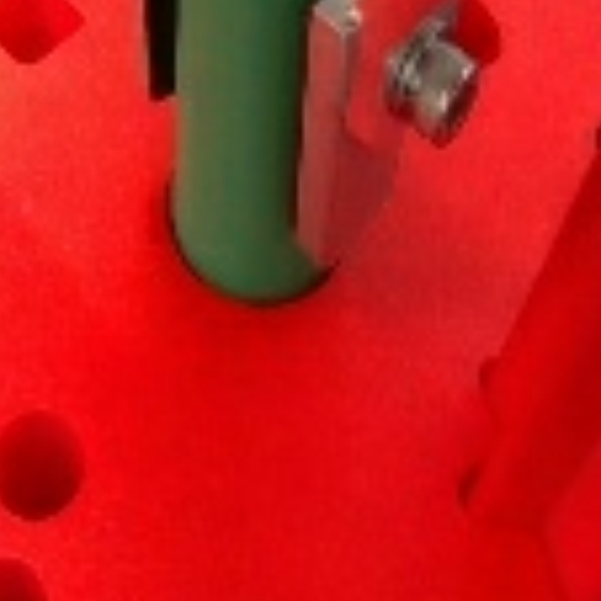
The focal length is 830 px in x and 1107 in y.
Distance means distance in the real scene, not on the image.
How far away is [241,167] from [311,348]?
3.0 centimetres

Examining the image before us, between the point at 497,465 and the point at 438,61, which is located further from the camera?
the point at 497,465

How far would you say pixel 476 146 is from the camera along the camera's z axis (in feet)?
0.610

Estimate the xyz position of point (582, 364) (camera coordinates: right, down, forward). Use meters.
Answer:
(0.038, 0.006, 0.115)

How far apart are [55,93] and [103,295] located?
4.1cm

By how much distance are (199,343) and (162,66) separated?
3.8cm

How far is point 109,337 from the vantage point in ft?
0.477

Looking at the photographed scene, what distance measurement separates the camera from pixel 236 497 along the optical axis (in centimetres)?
13.6

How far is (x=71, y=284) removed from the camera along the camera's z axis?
0.489 feet

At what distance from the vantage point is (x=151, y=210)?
160 millimetres

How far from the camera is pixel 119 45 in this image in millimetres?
181

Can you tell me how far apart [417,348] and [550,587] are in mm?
38

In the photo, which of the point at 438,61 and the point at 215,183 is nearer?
the point at 438,61

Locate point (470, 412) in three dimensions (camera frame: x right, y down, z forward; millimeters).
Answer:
(30, 15, 153)

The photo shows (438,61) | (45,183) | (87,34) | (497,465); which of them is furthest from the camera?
(87,34)

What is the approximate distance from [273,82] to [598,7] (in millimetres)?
125

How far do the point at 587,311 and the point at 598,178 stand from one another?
0.016 meters

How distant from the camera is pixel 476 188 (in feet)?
0.589

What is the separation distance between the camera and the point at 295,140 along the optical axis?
0.134 meters

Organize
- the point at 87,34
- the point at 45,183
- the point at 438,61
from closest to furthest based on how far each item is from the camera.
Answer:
the point at 438,61 → the point at 45,183 → the point at 87,34

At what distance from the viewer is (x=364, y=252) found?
0.544 ft

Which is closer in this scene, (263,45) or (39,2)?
(263,45)

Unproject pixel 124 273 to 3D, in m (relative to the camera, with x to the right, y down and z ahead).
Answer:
(-0.033, -0.004, 0.152)
